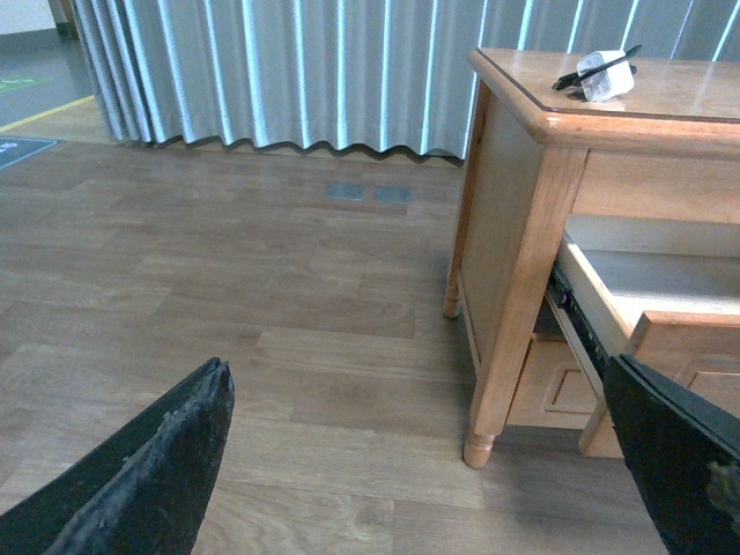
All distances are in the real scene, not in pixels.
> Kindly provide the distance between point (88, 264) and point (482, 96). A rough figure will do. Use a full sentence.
The distance of point (88, 264) from point (482, 96) is about 1.01 m.
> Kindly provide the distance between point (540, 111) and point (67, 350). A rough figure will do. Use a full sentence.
The distance of point (540, 111) from point (67, 350) is about 0.92 m.
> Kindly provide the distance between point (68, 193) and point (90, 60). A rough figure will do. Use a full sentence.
The distance of point (68, 193) from point (90, 60) is about 0.58 m.
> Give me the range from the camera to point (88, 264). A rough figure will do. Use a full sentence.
Point (88, 264) is at a depth of 1.14 m.
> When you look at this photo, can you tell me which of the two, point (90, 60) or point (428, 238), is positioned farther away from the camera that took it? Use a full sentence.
Depth comparison of point (90, 60) and point (428, 238): the farther is point (90, 60).
